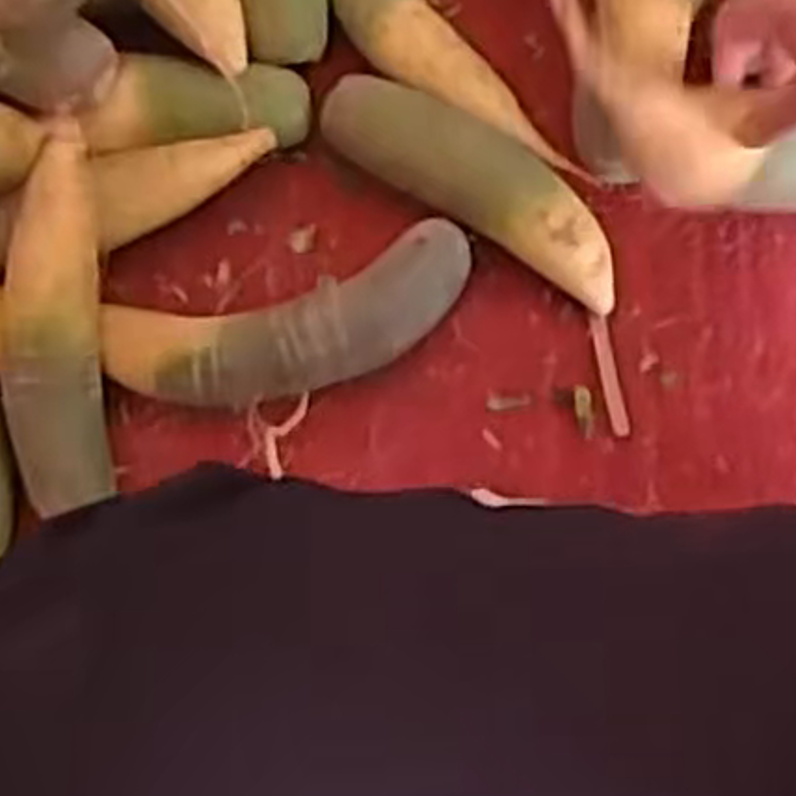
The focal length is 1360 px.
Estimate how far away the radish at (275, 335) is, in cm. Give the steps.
Opposite edges: (106, 375), (469, 280)
Actual size ≈ 19.2 cm
Size in the image = √((469 − 106)² + (375 − 280)²) = 375 px
Distance from the camera = focal length × actual size ÷ size in the image = 1360 × 19.2 ÷ 375 = 69.6 cm
